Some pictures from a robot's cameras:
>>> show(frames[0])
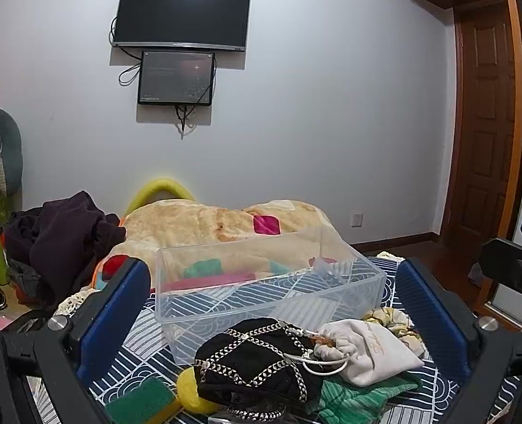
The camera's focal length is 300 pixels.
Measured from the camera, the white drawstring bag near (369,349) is 0.8 feet away.
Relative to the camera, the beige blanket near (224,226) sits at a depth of 2.9 feet.
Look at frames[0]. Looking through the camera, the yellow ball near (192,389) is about 0.8 feet away.
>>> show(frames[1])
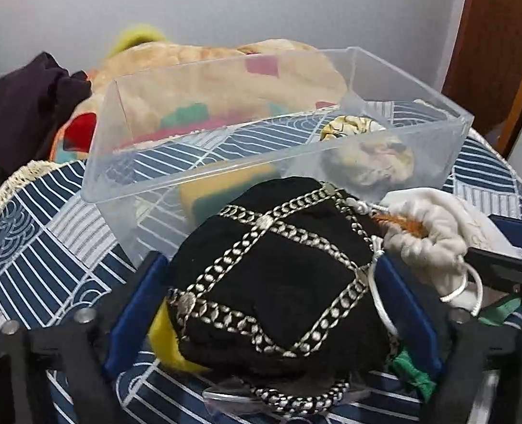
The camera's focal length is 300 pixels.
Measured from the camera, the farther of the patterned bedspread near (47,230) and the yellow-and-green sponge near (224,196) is the patterned bedspread.
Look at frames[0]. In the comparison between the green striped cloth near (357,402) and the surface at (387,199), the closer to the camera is the green striped cloth near (357,402).
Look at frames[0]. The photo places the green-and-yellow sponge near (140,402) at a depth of 0.6 feet.
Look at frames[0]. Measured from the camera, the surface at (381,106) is 6.0 feet away.
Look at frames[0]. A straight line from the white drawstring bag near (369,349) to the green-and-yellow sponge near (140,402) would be 0.7 feet long.
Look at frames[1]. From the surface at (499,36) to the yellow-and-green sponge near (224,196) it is 7.4 feet.
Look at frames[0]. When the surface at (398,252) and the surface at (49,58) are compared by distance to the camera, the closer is the surface at (49,58).
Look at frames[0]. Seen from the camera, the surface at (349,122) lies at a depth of 5.9 feet.
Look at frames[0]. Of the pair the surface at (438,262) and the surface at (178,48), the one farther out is the surface at (438,262).
